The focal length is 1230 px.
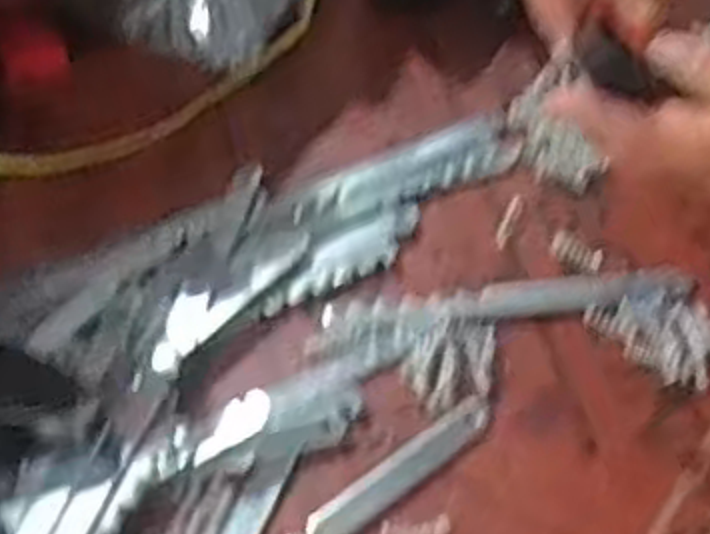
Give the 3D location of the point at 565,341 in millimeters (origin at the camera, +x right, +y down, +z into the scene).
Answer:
(82, 29, 494)

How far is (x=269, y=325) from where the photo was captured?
0.50m

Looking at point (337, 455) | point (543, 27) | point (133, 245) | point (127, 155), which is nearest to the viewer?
point (543, 27)

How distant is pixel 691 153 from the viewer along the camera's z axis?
1.245ft

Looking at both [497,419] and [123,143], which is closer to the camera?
[497,419]

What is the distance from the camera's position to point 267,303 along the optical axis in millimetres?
503

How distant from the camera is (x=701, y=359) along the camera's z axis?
48.7 cm

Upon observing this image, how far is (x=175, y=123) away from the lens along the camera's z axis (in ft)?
1.88

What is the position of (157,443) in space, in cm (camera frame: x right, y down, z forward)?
(-7.2, 6.4, 44.8)

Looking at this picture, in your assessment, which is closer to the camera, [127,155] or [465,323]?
[465,323]

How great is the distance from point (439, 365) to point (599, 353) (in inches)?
2.48

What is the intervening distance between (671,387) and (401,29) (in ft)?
0.77

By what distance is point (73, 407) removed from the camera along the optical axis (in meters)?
0.44

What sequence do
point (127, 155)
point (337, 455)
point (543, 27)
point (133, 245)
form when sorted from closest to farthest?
point (543, 27) < point (337, 455) < point (133, 245) < point (127, 155)

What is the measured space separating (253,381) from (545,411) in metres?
0.11

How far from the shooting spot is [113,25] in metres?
0.61

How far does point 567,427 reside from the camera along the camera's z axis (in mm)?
470

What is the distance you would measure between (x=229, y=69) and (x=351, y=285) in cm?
13.4

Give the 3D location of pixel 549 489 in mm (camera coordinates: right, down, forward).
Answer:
(70, 81, 455)

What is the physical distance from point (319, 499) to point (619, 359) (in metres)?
0.13

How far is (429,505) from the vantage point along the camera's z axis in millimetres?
448

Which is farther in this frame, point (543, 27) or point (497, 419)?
point (497, 419)

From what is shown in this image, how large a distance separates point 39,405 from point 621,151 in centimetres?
21.9
